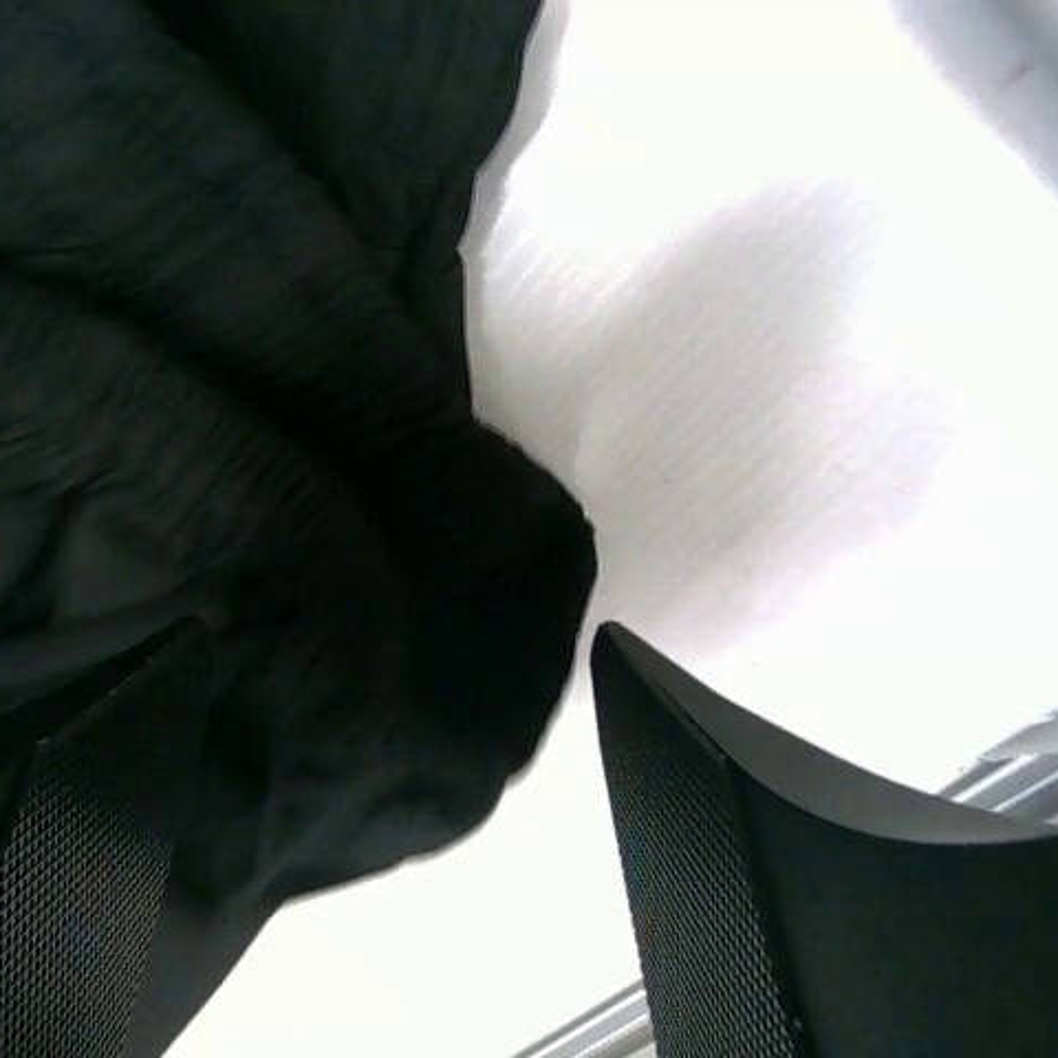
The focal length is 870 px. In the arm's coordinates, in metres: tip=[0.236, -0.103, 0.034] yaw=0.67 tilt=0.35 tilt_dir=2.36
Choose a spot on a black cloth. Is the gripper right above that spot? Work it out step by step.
Black cloth: pixel (98, 276)
Spot straight below the gripper: (404, 596)
Gap right in the picture ≈ -0.046 m
Gap up in the picture ≈ 0.058 m
Picture right, in the arm's axes = (cos(yaw), sin(yaw)) = (cos(0.67), sin(0.67)) = (0.784, 0.621)
Picture up, in the arm's axes = (-sin(yaw), cos(yaw)) = (-0.621, 0.784)
Move = gap right × picture right + gap up × picture up = -0.046 × (0.784, 0.621) + 0.058 × (-0.621, 0.784) = (-0.072, 0.017) m
New position = tip + move = (0.236, -0.103) + (-0.072, 0.017) = (0.164, -0.086) m
Length of the move = √((-0.072)² + 0.017²) = 0.074 m
Lined up (within 0.02 m)? 0.074 ≥ 0.02, so no
